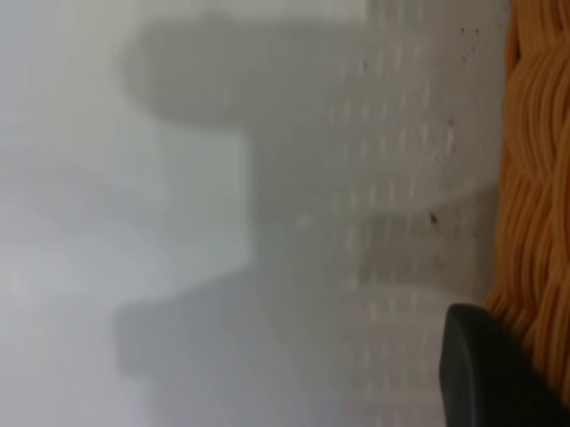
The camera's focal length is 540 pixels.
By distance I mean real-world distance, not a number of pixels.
How far is pixel (41, 167) from pixel (128, 306)? Reply in plain English. -> About 0.049 metres apart.
How far is pixel (214, 348) from pixel (37, 108)? Reply in plain English. -> About 0.088 metres apart.
How far is pixel (469, 321) from pixel (79, 58)? Reply in plain English. -> About 0.125 metres apart.
I need to know which is nearer the camera, pixel (469, 321) or pixel (218, 137). Reply in plain English. -> Pretty sure it's pixel (469, 321).
Estimate the camera's range to pixel (37, 108). Reply in plain English. -> It's about 0.158 metres away.
